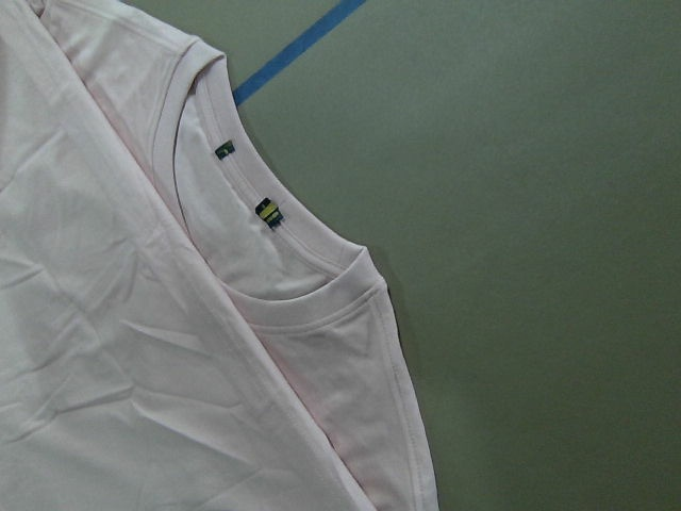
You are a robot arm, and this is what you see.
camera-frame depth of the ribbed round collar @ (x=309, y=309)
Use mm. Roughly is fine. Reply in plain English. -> Somewhere near 282 millimetres.
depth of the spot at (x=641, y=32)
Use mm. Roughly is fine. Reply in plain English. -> Approximately 228 millimetres.
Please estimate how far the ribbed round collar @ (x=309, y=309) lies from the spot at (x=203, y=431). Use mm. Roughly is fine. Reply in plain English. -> 107 millimetres or so.
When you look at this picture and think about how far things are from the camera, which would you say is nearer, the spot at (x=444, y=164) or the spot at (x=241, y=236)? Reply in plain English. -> The spot at (x=444, y=164), by the look of it.
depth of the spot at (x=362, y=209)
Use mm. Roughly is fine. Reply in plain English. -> Looks like 273 millimetres.
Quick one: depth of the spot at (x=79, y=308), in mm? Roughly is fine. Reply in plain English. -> Maybe 341 millimetres.
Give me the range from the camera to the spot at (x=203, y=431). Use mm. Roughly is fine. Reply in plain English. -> 306 millimetres.
